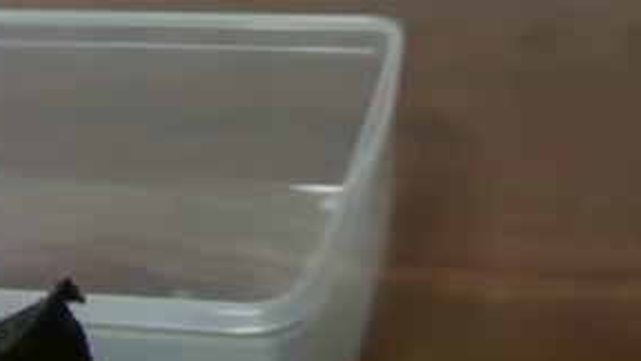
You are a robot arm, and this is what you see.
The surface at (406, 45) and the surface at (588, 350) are 0.281m apart.
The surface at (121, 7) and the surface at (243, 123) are 0.299m apart.
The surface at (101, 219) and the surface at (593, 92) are 0.298m apart.
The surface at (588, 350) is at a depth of 0.292m.
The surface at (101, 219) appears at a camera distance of 0.399m.
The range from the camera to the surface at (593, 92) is 0.440m.
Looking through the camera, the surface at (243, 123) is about 0.378m away.
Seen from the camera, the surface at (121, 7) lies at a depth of 0.623m.
